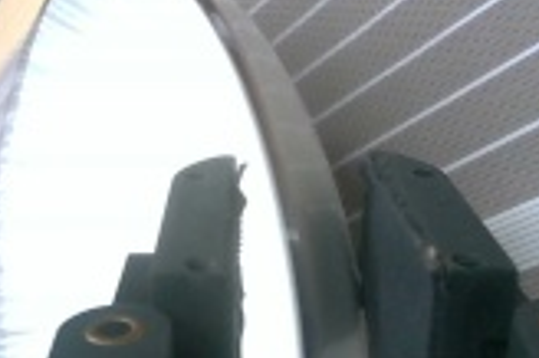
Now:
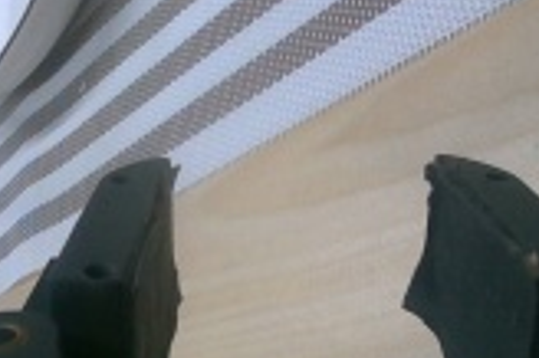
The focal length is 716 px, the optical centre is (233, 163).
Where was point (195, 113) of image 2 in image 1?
out of view
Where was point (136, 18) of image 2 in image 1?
out of view
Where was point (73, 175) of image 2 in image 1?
out of view
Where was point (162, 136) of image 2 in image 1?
out of view
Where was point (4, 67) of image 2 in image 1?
out of view
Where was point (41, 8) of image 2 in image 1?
out of view
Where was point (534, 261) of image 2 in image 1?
on the gripper
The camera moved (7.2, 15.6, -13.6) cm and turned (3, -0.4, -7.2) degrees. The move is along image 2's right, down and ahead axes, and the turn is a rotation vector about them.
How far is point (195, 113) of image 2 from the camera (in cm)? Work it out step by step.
Match in image 1: out of view, so can't triangulate
Depth ~ 21.7 cm
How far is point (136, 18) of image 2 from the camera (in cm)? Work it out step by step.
Match in image 1: out of view, so can't triangulate
Depth ~ 25.5 cm
